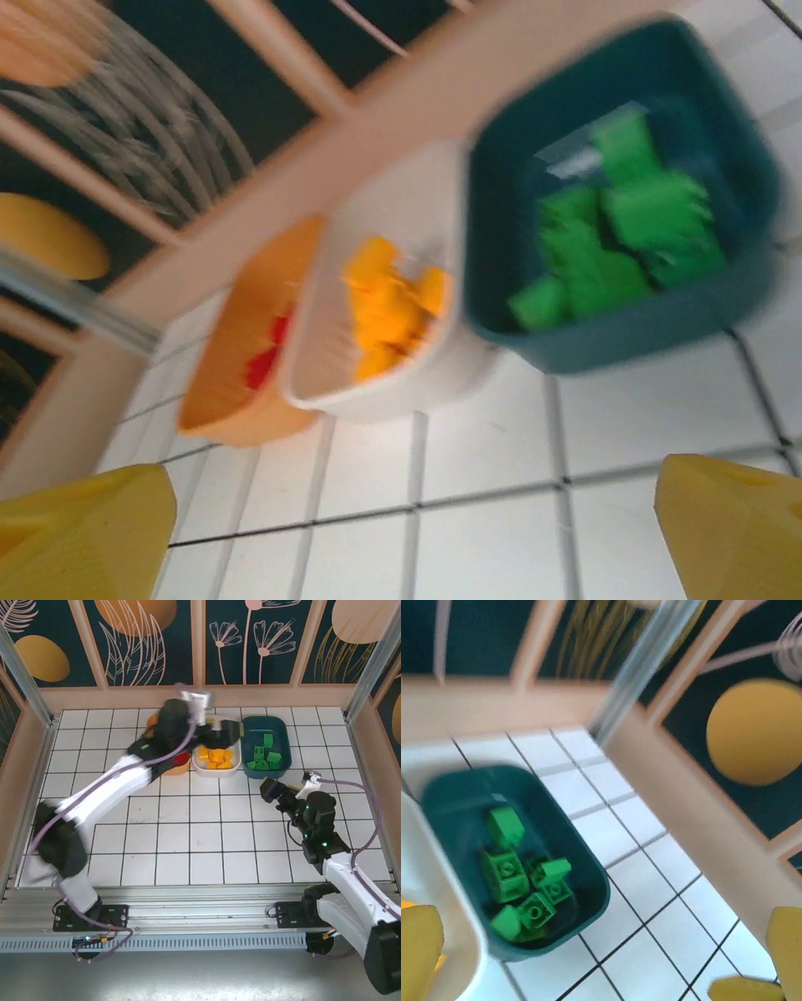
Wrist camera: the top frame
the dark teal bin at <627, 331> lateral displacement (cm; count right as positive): 10.5
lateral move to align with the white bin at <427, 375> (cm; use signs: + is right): 1.3
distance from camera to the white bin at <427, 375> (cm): 30.6
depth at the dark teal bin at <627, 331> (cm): 23.5
